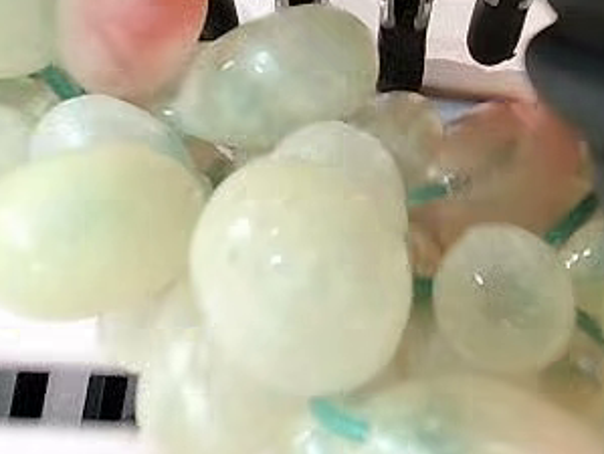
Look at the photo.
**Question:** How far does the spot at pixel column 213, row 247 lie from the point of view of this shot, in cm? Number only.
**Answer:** 8.2

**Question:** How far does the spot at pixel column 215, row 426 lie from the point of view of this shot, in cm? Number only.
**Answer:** 8.9

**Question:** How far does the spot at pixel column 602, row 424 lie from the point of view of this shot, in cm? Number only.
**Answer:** 8.3

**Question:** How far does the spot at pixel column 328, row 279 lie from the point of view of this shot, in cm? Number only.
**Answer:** 7.8

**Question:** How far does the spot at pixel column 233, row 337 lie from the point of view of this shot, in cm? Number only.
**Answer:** 8.1

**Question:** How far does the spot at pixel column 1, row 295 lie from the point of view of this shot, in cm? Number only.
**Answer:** 9.3

